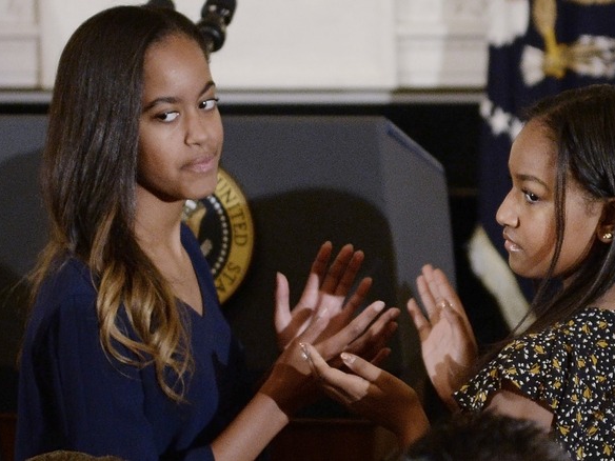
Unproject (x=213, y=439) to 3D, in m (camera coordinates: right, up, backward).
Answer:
(-0.14, -0.32, -3.44)

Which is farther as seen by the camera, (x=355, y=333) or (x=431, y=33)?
(x=431, y=33)

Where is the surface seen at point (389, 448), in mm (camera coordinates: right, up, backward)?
(152, -407, -4190)

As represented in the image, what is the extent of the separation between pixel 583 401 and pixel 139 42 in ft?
2.84

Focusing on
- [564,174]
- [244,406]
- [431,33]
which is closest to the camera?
[564,174]

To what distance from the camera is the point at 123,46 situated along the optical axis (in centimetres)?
324

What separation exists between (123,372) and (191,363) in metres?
0.23

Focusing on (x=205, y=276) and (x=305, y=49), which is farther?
(x=305, y=49)

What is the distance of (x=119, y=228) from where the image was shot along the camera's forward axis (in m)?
3.28

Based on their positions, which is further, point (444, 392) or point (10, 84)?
point (10, 84)

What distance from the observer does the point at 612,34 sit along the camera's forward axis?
627 centimetres

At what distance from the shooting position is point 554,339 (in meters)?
2.90

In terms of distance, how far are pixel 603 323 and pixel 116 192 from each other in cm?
76

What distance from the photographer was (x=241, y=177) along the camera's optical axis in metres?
4.18

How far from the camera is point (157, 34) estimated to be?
3.30 m

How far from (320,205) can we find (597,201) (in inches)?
44.5

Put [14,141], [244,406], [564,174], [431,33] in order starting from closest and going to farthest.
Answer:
[564,174] → [244,406] → [14,141] → [431,33]

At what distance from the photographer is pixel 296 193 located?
4.13 meters

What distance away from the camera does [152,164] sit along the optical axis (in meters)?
3.34

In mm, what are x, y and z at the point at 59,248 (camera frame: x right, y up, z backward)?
(-358, -27, -3249)

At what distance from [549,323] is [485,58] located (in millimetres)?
4074

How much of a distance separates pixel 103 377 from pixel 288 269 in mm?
1115

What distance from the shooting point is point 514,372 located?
2841mm
